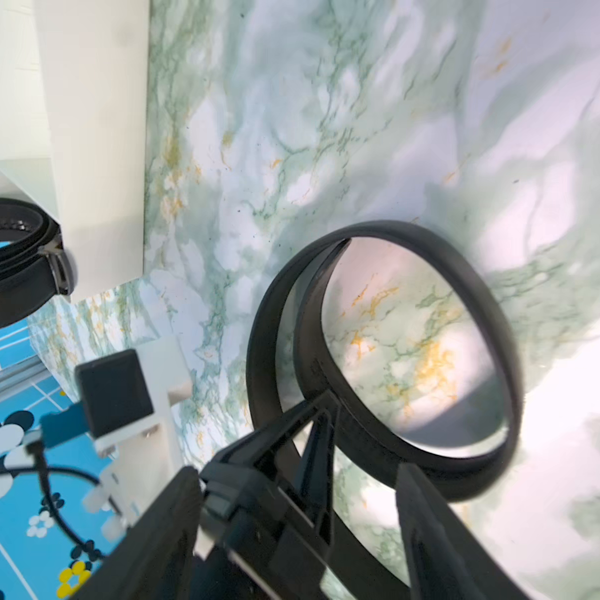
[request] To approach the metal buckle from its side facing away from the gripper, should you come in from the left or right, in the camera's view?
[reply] left
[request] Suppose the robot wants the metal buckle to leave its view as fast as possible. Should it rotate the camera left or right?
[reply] right
